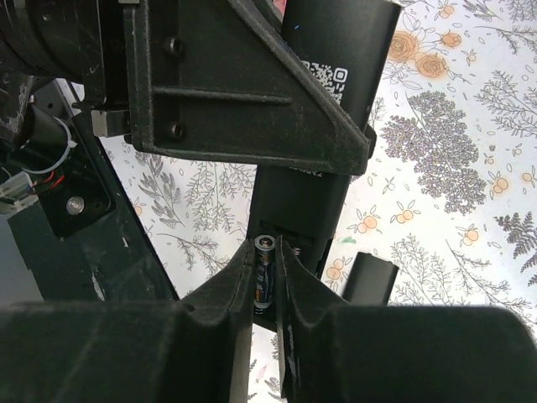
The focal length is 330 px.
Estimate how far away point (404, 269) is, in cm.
30.5
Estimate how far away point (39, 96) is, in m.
0.379
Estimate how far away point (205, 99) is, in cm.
12.4
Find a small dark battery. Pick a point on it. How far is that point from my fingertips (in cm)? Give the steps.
Where the fingertips would meet: pixel (265, 247), depth ≈ 14.9 cm
Small dark battery: pixel (265, 243), depth ≈ 14.5 cm
Ahead = object depth − fingertip depth = 14.5 − 14.9 = -0.4 cm
Right of the fingertips ≈ 0.0 cm
Down from the fingertips ≈ -0.3 cm
Total distance = √(ahead² + right² + down²) = √((-0.4)² + 0.0² + (-0.3)²) = 0.5 cm
